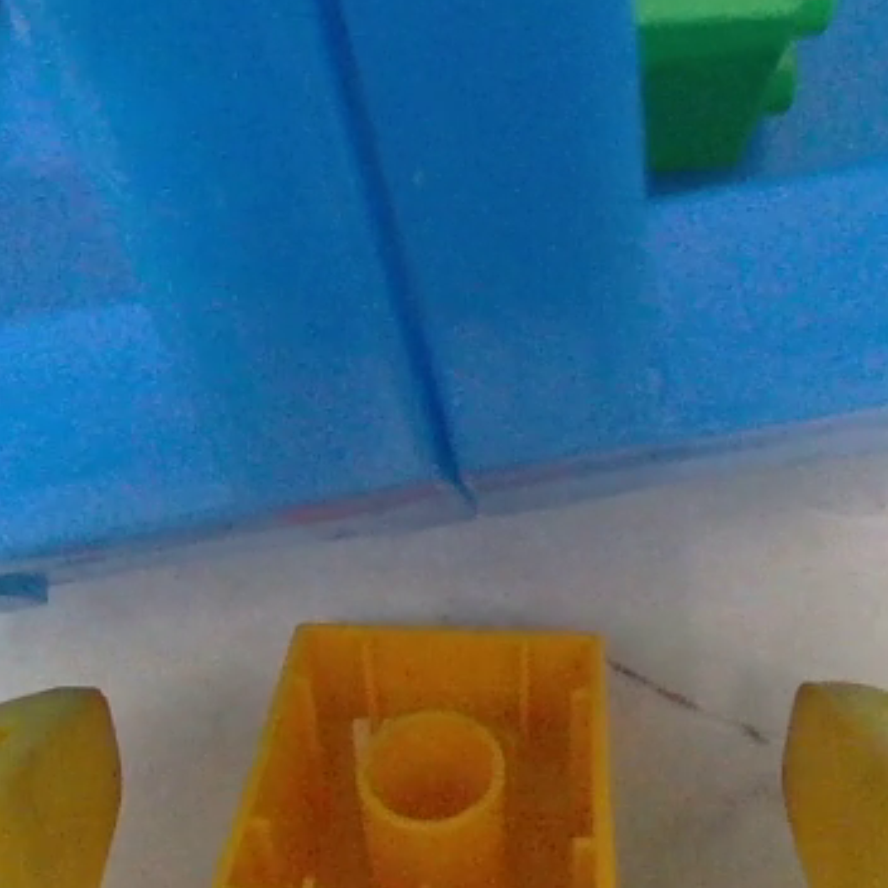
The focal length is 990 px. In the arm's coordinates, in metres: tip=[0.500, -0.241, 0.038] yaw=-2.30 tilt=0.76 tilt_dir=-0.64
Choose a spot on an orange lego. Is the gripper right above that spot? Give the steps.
Orange lego: at (462, 768)
Going straight down, the gripper lands at: (448, 741)
Error right in the image ≈ 0.001 m
Error up in the image ≈ -0.001 m
Image right, in the arm's axes = (cos(yaw), sin(yaw)) = (cos(-2.30), sin(-2.30)) = (-0.666, -0.746)
Image up, in the arm's axes = (-sin(yaw), cos(yaw)) = (0.746, -0.666)
Move = error right * image right + error up * image up = 0.001 * (-0.666, -0.746) + (-0.001) * (0.746, -0.666) = (-0.001, 0.000) m
New position = tip + move = (0.500, -0.241) + (-0.001, 0.000) = (0.499, -0.241) m
Length of the move = sqrt((-0.001)^2 + 0.000^2) = 0.001 m
Lined up (within 0.02 m)? 0.001 < 0.02, so yes
